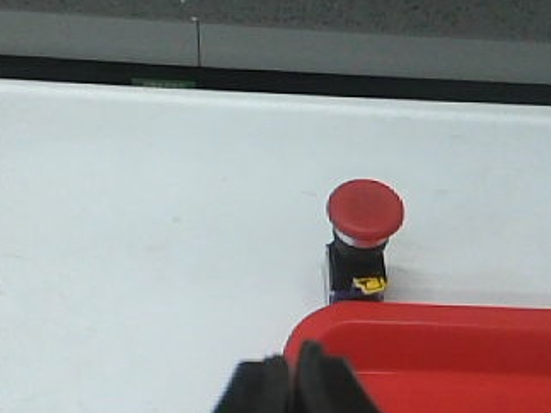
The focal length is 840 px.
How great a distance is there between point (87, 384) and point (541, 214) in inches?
11.10

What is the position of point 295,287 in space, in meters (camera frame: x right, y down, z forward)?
(0.011, 0.045, 0.464)

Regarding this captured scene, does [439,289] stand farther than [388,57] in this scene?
No

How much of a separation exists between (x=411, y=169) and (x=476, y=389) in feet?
0.507

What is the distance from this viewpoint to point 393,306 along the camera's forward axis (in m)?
0.421

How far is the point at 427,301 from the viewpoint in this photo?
461 mm

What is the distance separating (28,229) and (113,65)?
5.55 inches

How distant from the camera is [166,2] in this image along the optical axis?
0.512 metres

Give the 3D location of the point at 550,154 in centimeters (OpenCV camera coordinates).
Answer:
(17.7, -3.3, 54.1)

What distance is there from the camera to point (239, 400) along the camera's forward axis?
0.097 meters

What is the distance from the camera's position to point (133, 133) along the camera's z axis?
0.533 m

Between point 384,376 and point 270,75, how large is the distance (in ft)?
0.761

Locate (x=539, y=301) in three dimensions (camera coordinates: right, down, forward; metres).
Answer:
(0.147, 0.053, 0.465)

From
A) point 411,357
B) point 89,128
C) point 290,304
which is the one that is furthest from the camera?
point 89,128

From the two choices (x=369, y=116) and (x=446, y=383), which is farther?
(x=369, y=116)

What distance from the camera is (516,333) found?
1.362 ft

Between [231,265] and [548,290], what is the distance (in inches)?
7.05

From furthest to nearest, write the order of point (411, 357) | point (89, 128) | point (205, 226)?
point (89, 128), point (205, 226), point (411, 357)

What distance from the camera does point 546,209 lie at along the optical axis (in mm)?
511

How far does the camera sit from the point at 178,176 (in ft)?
1.681

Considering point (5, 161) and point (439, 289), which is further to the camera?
point (5, 161)

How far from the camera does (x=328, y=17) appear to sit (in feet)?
1.698

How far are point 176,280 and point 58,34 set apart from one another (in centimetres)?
19.0
